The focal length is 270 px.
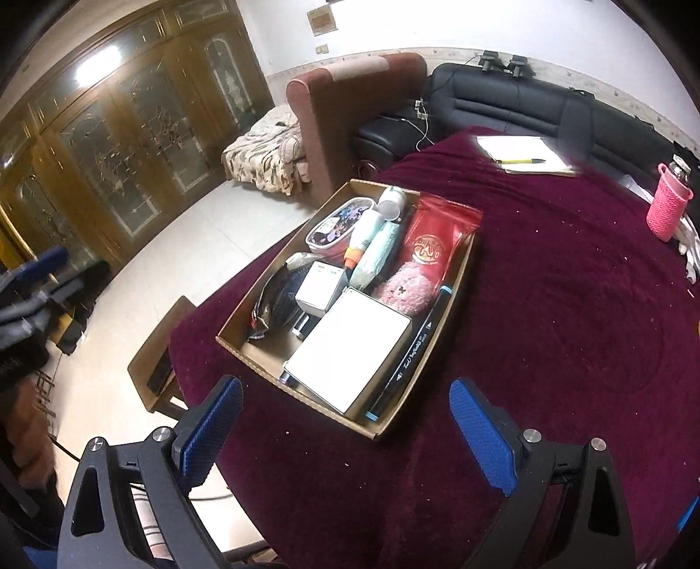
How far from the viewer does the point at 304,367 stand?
227mm

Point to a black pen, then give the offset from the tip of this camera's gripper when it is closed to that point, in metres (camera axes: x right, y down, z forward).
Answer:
(411, 351), offset (0.058, 0.008, 0.107)

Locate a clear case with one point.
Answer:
(333, 226)

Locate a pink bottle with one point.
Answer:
(666, 206)

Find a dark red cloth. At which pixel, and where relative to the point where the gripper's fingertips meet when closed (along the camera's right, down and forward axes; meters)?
(568, 306), offset (0.270, -0.031, 0.115)

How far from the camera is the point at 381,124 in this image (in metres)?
1.23

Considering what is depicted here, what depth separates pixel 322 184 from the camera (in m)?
1.50

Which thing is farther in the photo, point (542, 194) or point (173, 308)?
point (173, 308)

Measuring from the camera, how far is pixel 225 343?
0.883 feet

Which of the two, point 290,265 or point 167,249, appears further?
point 167,249

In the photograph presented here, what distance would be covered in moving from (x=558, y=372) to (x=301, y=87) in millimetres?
1396

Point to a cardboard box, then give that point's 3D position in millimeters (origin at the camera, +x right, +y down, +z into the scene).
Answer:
[451,301], at (103, 0, 247)

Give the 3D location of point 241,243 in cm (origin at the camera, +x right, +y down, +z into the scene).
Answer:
(-76.1, -43.1, 183.2)

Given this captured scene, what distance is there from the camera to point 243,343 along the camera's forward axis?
1.023 feet

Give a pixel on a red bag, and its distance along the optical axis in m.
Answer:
[432, 244], 0.286 m

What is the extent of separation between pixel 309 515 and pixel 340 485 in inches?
1.73

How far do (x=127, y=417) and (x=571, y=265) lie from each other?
2098 millimetres

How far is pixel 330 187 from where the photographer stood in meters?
1.48

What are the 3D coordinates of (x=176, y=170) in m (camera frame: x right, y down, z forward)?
(-1.847, -1.444, 2.253)

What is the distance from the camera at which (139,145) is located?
1.77m

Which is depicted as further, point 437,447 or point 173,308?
point 173,308

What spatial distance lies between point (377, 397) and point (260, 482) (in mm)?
147

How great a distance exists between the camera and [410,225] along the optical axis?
313 millimetres
